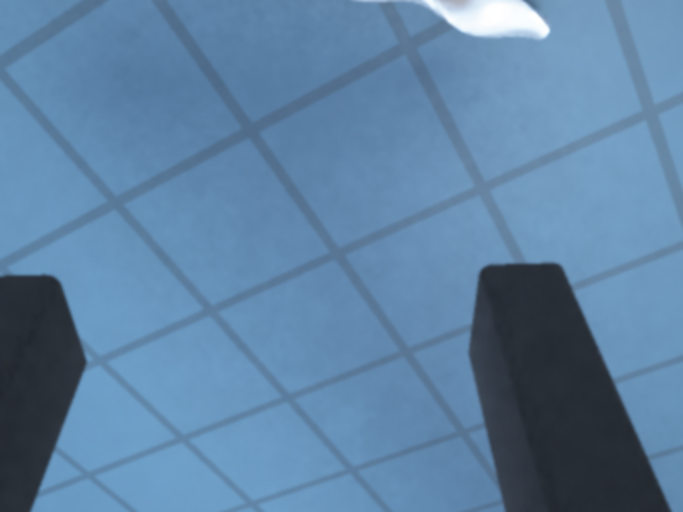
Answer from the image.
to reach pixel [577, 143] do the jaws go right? Yep
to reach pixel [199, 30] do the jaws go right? Nope
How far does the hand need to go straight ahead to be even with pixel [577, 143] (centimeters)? Approx. 9.8 centimetres
